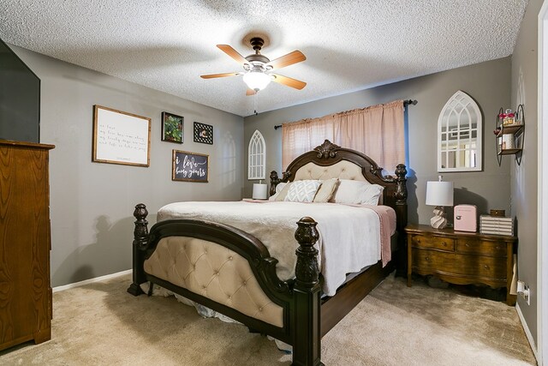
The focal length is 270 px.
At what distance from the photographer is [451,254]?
272 cm

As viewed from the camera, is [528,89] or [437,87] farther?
[437,87]

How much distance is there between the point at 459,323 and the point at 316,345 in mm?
1393

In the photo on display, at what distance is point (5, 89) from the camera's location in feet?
8.27

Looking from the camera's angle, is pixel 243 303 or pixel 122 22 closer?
pixel 243 303

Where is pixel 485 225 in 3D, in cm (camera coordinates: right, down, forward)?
(209, 42, 262)

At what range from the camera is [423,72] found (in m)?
3.33

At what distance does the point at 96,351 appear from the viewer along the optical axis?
1.77 meters

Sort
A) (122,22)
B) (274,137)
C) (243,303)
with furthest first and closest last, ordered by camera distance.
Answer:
1. (274,137)
2. (122,22)
3. (243,303)

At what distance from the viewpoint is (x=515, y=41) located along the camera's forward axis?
256 cm

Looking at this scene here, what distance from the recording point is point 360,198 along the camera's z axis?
3338 millimetres

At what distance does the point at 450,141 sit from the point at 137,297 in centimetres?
393

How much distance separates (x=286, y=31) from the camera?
244 cm

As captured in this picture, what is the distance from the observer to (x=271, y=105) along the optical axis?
4727 mm

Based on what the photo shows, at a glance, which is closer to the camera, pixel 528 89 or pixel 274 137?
pixel 528 89

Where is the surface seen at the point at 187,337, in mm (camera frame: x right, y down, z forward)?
(-628, 1125, 1935)

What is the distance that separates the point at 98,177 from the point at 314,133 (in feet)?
10.3

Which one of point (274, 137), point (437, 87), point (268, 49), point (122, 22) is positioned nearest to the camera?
point (122, 22)

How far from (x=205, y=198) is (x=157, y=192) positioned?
0.88 metres

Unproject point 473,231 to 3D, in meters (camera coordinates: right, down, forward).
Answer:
(2.06, 0.50, 2.74)

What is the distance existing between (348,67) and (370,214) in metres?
1.81

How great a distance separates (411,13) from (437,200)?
74.0 inches

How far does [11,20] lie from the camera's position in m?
2.28
